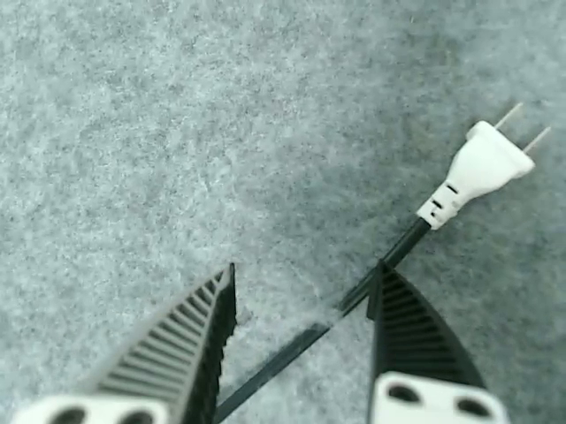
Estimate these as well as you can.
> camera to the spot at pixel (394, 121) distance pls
6.1 inches
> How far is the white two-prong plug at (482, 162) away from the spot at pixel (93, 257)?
6.2 inches
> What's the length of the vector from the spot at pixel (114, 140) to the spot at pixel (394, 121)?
4.6 inches
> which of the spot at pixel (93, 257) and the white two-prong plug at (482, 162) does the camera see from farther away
The spot at pixel (93, 257)
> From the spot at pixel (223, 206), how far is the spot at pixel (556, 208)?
4.9 inches
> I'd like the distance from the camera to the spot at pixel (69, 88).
7.0 inches
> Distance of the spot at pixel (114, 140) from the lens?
6.8 inches
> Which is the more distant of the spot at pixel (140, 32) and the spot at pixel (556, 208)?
The spot at pixel (140, 32)
